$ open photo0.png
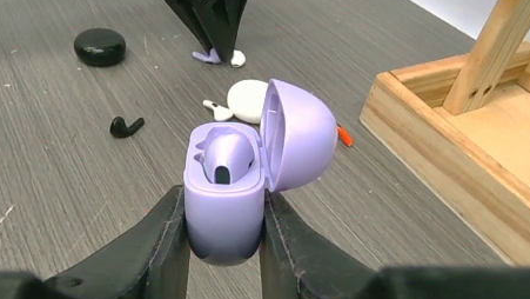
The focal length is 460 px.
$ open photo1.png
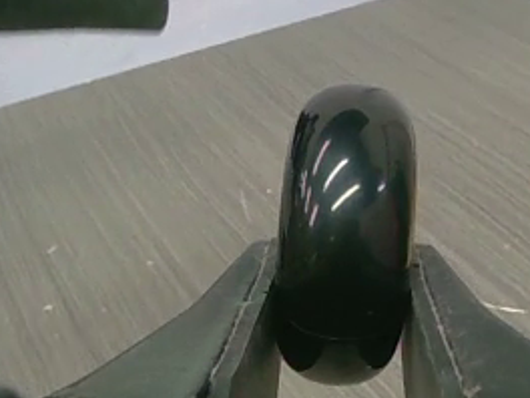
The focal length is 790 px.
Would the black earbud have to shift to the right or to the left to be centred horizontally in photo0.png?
right

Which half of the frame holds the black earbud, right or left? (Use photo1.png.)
right

